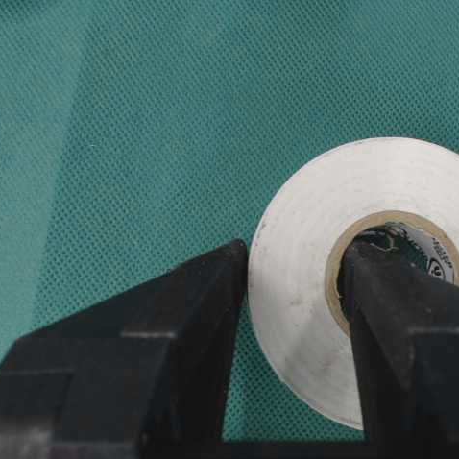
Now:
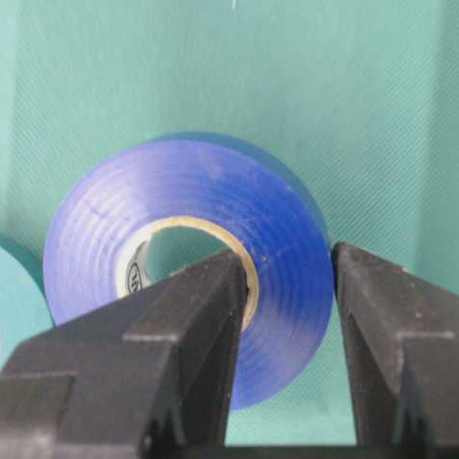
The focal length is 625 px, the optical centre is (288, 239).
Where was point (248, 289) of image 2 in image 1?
moved
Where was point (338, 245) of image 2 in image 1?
moved
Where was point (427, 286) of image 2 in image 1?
on the gripper
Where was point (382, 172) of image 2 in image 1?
out of view
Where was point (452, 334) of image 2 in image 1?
on the gripper
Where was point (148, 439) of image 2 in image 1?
on the gripper
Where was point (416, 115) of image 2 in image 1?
out of view
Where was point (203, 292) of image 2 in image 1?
on the gripper
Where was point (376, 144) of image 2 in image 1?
out of view
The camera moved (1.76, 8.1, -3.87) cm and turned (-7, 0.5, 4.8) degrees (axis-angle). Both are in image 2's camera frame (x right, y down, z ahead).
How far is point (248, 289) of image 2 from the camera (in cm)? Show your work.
In image 1: it moved, so can't triangulate
Estimated depth ≈ 14.7 cm
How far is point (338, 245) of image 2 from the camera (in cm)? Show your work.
In image 1: it moved, so can't triangulate
Estimated depth ≈ 15.1 cm
